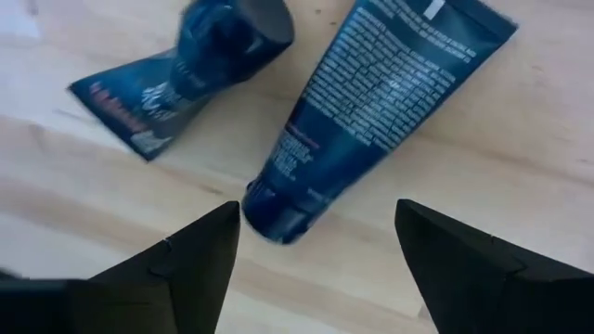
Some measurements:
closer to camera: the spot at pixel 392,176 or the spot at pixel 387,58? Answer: The spot at pixel 387,58
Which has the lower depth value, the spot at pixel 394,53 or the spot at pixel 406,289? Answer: The spot at pixel 394,53
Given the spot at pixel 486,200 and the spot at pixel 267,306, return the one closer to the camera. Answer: The spot at pixel 486,200
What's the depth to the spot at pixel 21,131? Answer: 0.172 m
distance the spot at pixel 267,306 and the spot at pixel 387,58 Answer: 0.145 m
